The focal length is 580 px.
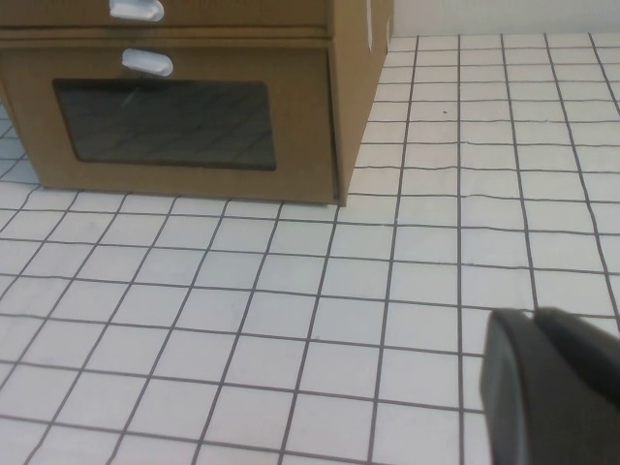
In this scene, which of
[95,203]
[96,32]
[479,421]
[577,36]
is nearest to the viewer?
[479,421]

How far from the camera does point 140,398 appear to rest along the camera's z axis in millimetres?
372

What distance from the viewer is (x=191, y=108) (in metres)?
0.468

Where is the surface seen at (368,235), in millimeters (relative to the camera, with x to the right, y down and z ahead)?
(53, -3, 466)

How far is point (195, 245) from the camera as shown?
0.481 meters

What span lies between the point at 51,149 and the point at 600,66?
56.8 centimetres

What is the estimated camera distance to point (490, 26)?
2.402 feet

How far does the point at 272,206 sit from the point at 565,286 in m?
0.240

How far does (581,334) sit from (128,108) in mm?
446

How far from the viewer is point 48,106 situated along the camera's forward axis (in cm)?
49.3

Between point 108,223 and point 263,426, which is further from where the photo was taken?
point 108,223

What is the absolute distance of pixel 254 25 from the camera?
1.349ft

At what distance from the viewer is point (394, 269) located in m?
0.434

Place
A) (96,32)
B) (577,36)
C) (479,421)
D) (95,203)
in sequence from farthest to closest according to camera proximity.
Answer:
(577,36)
(95,203)
(96,32)
(479,421)

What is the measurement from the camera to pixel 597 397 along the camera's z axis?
7.0 cm

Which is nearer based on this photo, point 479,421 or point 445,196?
point 479,421

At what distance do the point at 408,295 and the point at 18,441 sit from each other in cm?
26.6

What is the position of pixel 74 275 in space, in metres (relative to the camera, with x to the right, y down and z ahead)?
(-0.182, 0.029, 0.469)

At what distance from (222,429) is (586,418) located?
1.021 feet

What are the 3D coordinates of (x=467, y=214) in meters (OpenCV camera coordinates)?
(0.133, -0.020, 0.473)

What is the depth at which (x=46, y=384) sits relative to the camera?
38.9 centimetres

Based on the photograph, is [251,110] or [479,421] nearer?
[479,421]

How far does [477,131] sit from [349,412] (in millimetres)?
332
